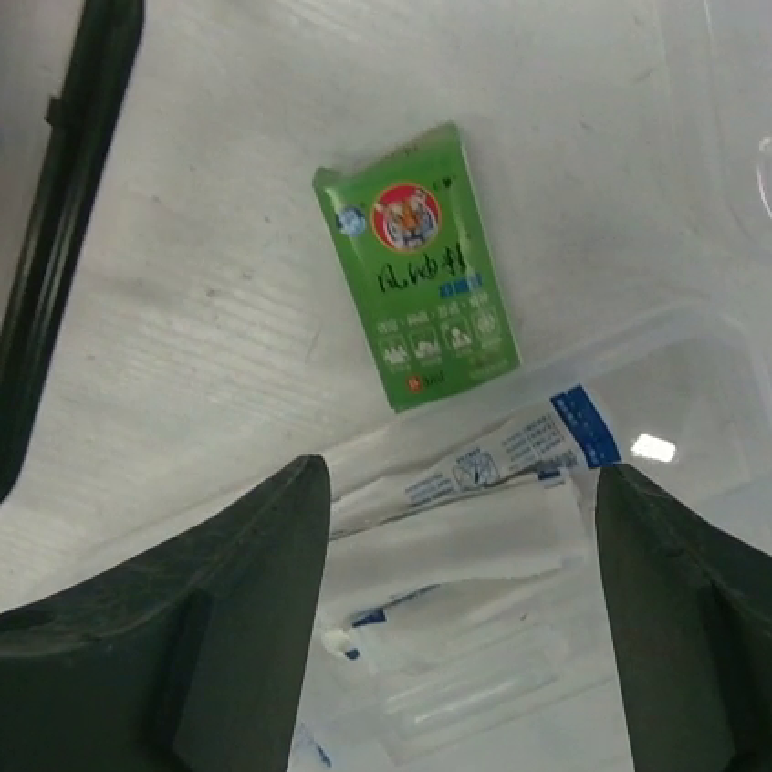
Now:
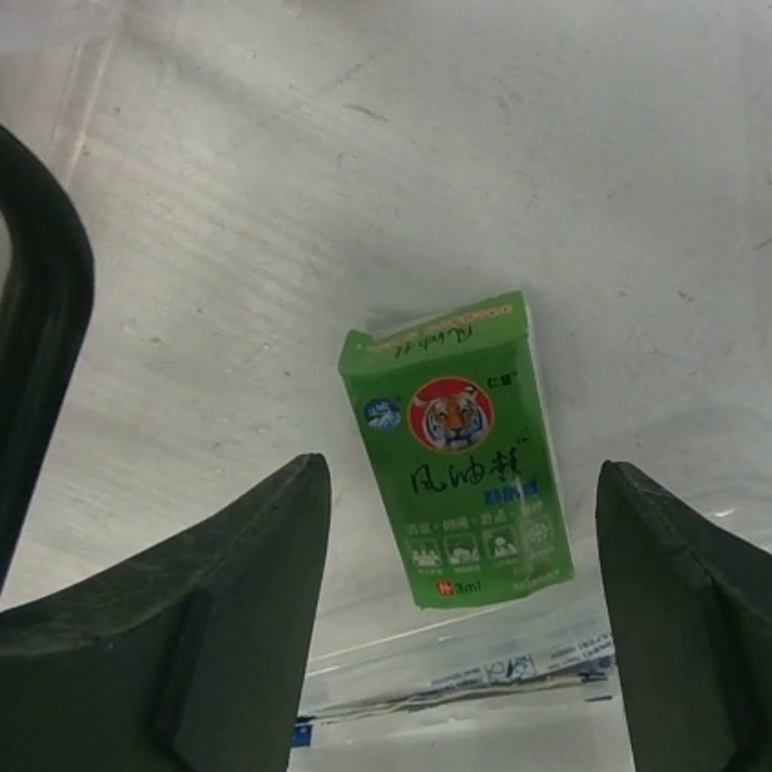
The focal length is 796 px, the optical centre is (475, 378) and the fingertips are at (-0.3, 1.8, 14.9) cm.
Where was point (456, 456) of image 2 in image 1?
[413, 254]
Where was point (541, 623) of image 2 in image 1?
[498, 421]
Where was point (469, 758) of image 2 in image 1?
[448, 558]
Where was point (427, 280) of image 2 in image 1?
[378, 125]
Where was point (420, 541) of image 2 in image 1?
[390, 338]
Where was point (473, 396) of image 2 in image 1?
[423, 199]
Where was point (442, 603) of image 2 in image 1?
[412, 399]
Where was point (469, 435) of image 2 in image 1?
[422, 234]
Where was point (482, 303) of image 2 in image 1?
[424, 133]
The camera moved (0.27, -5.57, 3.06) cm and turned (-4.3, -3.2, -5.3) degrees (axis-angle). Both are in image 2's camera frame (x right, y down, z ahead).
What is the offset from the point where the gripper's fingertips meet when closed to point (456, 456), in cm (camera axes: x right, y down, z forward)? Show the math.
Same point in image 1: (413, 254)
Lens distortion: small
Without the rotation = (413, 254) rotated by (4.3, 3.2, 5.3) degrees = (472, 189)
Shift in y = 189 − 456 = -267 px
Pixels from centre = 189 − 378 = -189 px
Depth = (focal length × move down − pixels from centre × move ahead) / shift = (796 × (-5.57) − (-189) × 3.06) / (-267) = (-4433.72 − (-578.34)) / (-267) = -3855.38 / (-267) = 14.4 cm
Right of the camera = (x − centre x) × depth / focal length = (456 − 475) × 14.4 / 796 = -0.3 cm
Down from the camera = (y − centre y) × depth / focal length = (456 − 378) × 14.4 / 796 = 1.4 cm
From the fingertips = (right, down, depth) − fingertips = (-0.3, 1.4, 14.4) − (-0.3, 1.8, 14.9) = (0.0, -0.4, -0.5) cm
Would the fingertips close on that exact spot? yes
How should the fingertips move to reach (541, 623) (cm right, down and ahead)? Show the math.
Same point in image 1: (498, 421)
Lens distortion: small
Without the rotation = (498, 421) rotated by (4.3, 3.2, 5.3) degrees = (541, 365)
Shift in y = 365 − 623 = -258 px
Pixels from centre = 365 − 378 = -13 px
Depth = (focal length × move down − pixels from centre × move ahead) / shift = (796 × (-5.57) − (-13) × 3.06) / (-258) = (-4433.72 − (-39.78)) / (-258) = -4393.94 / (-258) = 17.0 cm
Right of the camera = (x − centre x) × depth / focal length = (541 − 475) × 17.0 / 796 = 1.4 cm
Down from the camera = (y − centre y) × depth / focal length = (623 − 378) × 17.0 / 796 = 5.2 cm
From the fingertips = (right, down, depth) − fingertips = (1.4, 5.2, 17.0) − (-0.3, 1.8, 14.9) = (1.7, 3.4, 2.1) cm
Would the fingertips close on that exact spot? no
